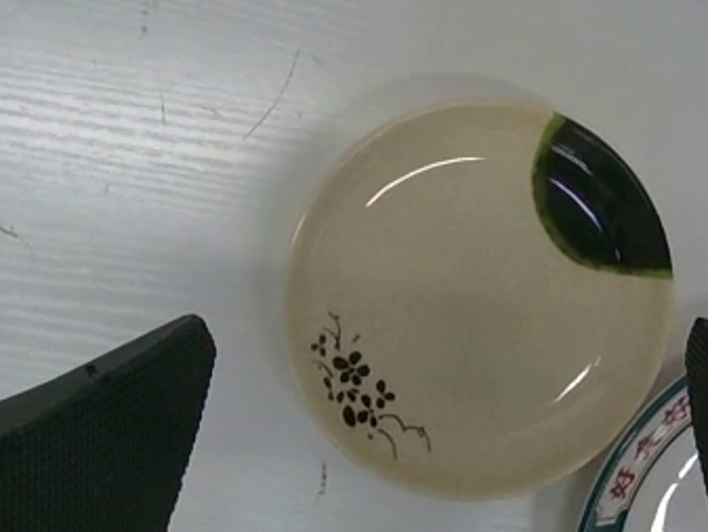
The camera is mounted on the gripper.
### Pixel (582, 219) is how far from the camera? In millimeters, please.
312 mm.

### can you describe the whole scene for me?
a round cream plate with a dark flower design and a glossy dark green patch on its rim sits on a whitish surface with some thin dark scratches or marks. part of another dish, white with a teal edge and red characters, shows at the lower right. dark textured gripper fingers come in from the left and right edges.

### What's the depth to pixel (66, 188)? In millimeters, please.
305 mm.

### Could you tell me how far apart the cream flower-marked plate @ (477, 282) and pixel (582, 219) really are? In millimeters, please.
48 mm.

### Checking: how far is the cream flower-marked plate @ (477, 282) from my camera right now? In millimeters, please.
315 mm.

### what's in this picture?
a view from above of a cream plate with a flower pattern on a pale surface, with part of another dish beside it and dark gripper fingers at the sides.

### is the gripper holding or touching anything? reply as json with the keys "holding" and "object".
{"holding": false, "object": null}

